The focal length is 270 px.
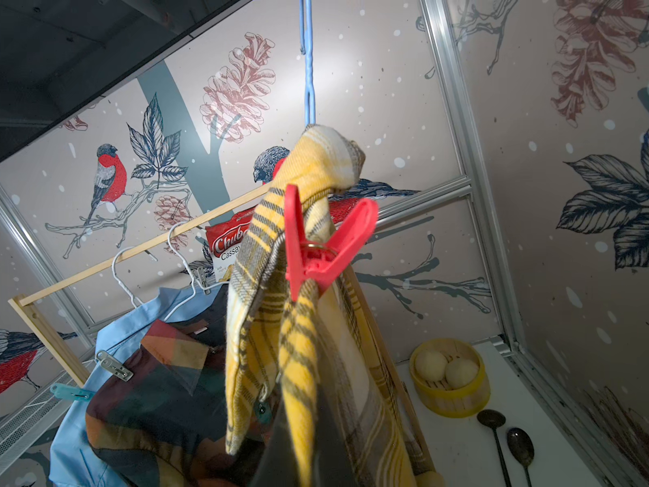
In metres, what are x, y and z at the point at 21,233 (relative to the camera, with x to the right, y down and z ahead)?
(-0.910, -0.028, 0.737)

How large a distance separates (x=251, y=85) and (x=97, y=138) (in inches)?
17.47

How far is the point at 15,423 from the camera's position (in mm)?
603

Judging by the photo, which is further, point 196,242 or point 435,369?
point 196,242

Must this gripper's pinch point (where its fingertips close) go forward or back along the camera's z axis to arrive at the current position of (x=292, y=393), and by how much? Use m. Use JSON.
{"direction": "back", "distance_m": 0.026}

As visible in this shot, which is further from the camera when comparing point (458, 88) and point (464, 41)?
point (458, 88)

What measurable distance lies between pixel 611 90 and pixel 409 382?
66.6 cm

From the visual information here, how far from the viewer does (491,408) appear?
0.623m

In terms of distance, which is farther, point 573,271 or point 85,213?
point 85,213

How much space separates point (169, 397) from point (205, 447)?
13.1 centimetres

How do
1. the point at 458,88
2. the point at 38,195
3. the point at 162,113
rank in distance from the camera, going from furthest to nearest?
1. the point at 38,195
2. the point at 162,113
3. the point at 458,88

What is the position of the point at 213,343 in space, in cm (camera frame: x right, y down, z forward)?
(-18.9, 15.8, 44.6)

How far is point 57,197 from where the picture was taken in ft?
2.372

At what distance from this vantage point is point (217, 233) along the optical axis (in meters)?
0.733

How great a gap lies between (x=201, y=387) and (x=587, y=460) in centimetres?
66.3

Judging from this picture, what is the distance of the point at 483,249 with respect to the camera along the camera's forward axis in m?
0.724

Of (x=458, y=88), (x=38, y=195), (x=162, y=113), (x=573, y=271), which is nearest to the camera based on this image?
(x=573, y=271)

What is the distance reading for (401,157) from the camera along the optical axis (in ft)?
2.245

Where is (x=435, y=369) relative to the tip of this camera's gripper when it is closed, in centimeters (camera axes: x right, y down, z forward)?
(27.2, 23.4, 59.5)

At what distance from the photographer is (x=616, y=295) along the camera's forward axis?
41.2 centimetres

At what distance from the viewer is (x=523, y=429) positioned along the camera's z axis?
0.552m

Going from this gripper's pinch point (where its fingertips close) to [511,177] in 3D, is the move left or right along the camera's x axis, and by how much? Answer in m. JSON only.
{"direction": "right", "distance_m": 0.357}

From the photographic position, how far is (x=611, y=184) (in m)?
0.354

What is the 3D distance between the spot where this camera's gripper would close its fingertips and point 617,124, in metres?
0.425

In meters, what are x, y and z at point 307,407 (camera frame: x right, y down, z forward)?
(-0.005, 0.038, 0.068)

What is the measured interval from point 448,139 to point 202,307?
0.646m

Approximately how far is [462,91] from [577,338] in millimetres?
488
